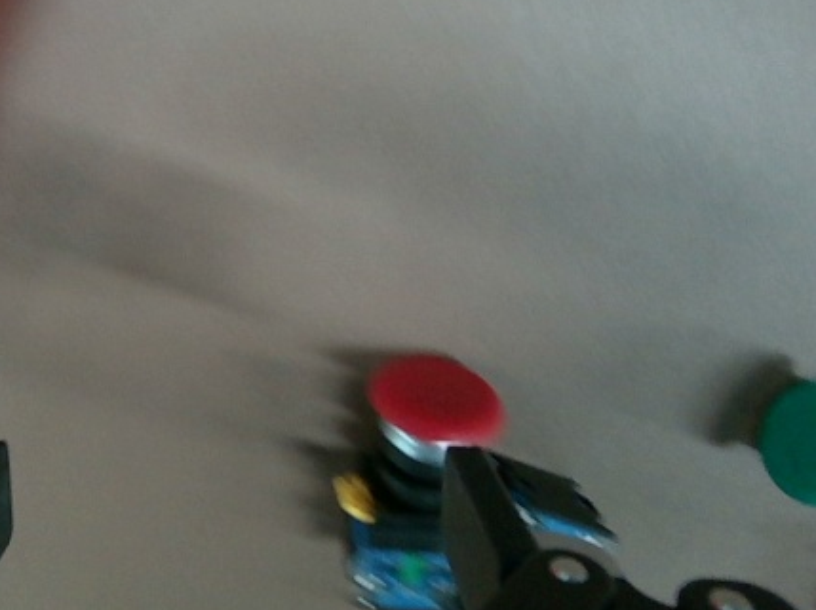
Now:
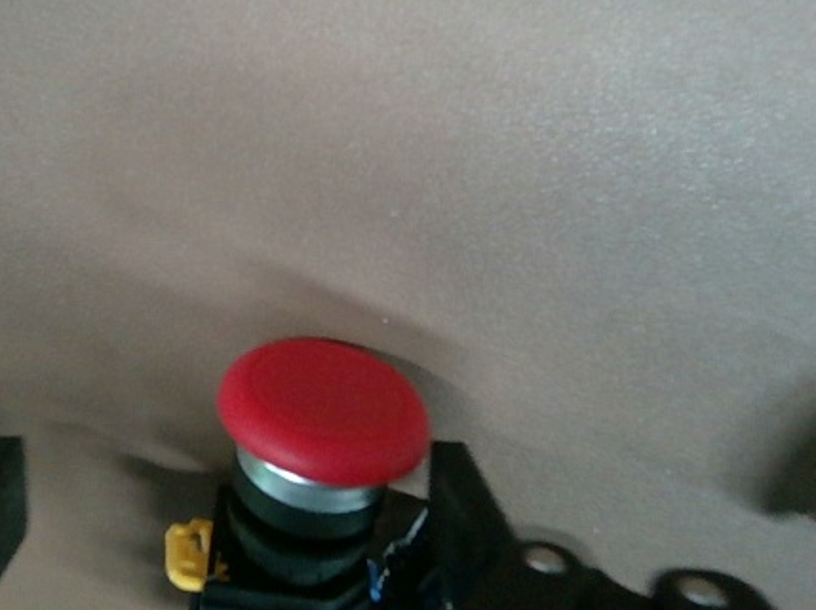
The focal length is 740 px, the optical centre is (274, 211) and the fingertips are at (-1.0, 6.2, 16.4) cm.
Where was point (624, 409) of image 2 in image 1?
[618, 384]
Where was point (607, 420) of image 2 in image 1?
[608, 392]
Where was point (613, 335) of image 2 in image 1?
[609, 337]
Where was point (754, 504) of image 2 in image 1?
[706, 438]
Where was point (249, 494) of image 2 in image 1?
[395, 455]
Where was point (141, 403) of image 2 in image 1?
[307, 403]
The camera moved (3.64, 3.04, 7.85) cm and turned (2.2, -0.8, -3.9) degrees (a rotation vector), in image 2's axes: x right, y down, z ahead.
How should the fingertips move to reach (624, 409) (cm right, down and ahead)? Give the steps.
Match in image 1: (618, 384)
Lens distortion: small
Corrected for the turn = (618, 384) rotated by (-2.2, 0.8, 3.9) degrees = (621, 439)
Parallax in y = 439 - 409 = 30 px
Pixels from centre = 439 - 211 = 228 px
Depth = (focal length × move down - pixels from centre × move ahead) / parallax = (740 × 3.04 - 228 × 7.85) / 30 = (2249.6 - 1789.8) / 30 = 459.8 / 30 = 15.3 cm
Right of the camera = (x - centre x) × depth / focal length = (624 - 274) × 15.3 / 740 = 7.2 cm
Down from the camera = (y - centre y) × depth / focal length = (409 - 211) × 15.3 / 740 = 4.1 cm
Offset = (right, down, depth) - fingertips = (7.2, 4.1, 15.3) - (-1.0, 6.2, 16.4) = (8.2, -2.1, -1.1) cm
Between the fingers? no
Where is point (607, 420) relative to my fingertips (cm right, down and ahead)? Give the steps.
Match in image 1: (608, 392)
Lens distortion: small
Corrected for the turn = (608, 392) rotated by (-2.2, 0.8, 3.9) degrees = (610, 447)
Parallax in y = 447 - 420 = 27 px
Pixels from centre = 447 - 211 = 236 px
Depth = (focal length × move down - pixels from centre × move ahead) / parallax = (740 × 3.04 - 236 × 7.85) / 27 = (2249.6 - 1852.6) / 27 = 397 / 27 = 14.7 cm
Right of the camera = (x - centre x) × depth / focal length = (607 - 274) × 14.7 / 740 = 6.6 cm
Down from the camera = (y - centre y) × depth / focal length = (420 - 211) × 14.7 / 740 = 4.2 cm
Offset = (right, down, depth) - fingertips = (6.6, 4.2, 14.7) - (-1.0, 6.2, 16.4) = (7.6, -2.0, -1.7) cm
Between the fingers? no
